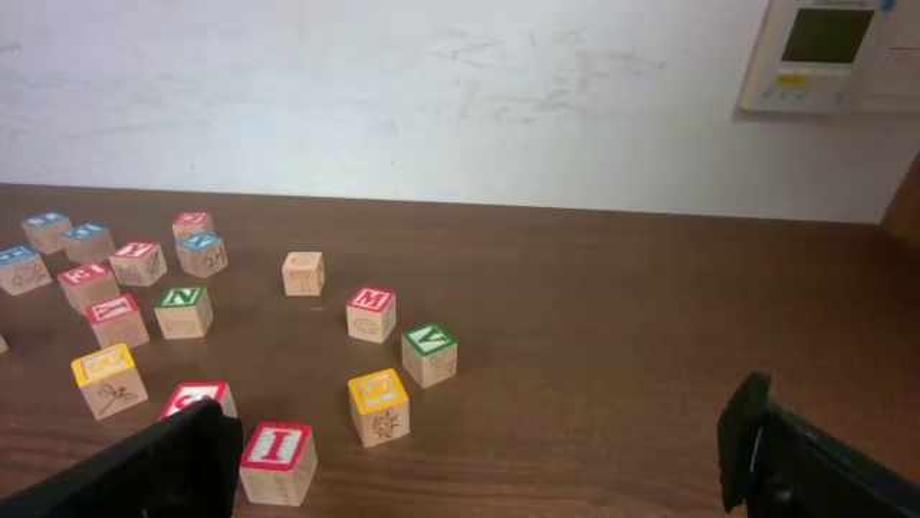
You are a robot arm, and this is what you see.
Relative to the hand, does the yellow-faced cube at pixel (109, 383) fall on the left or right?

Looks like left.

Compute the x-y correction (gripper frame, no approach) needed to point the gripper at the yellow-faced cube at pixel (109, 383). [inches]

Shift 8.7 inches left and 4.8 inches down.

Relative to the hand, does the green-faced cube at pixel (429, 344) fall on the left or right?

Looks like left.

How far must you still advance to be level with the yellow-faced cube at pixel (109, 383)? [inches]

The yellow-faced cube at pixel (109, 383): 6.3 inches.

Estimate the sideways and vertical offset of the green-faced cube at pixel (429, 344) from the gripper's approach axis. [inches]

Shift 0.8 inches left and 4.7 inches down.

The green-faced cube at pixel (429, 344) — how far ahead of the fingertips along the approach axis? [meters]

Around 0.202 meters to go.

